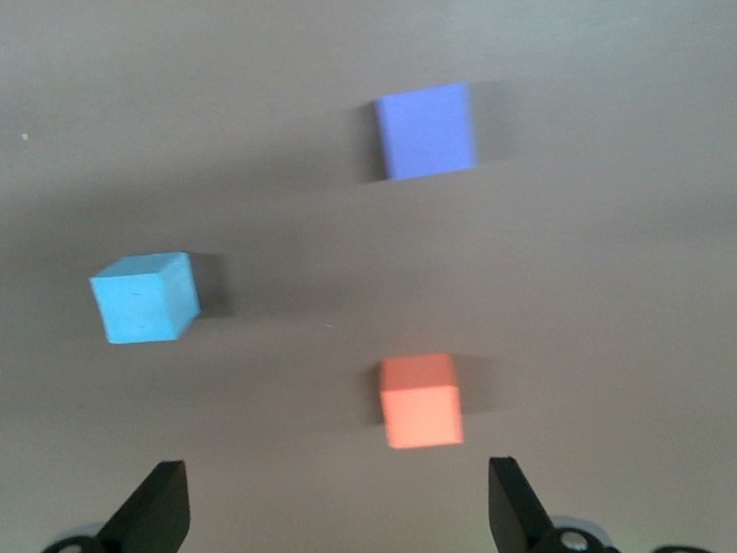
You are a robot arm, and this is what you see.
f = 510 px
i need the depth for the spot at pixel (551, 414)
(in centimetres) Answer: The depth is 50.9 cm.
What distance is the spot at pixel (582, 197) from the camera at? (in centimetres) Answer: It's roughly 43.1 cm from the lens.
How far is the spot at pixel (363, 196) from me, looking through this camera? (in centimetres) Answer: 44.2 cm.
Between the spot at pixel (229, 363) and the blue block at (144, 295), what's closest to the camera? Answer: Going with the blue block at (144, 295).
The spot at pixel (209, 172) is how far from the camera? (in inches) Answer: Roughly 17.4 in.
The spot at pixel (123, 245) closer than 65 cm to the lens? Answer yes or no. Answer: yes
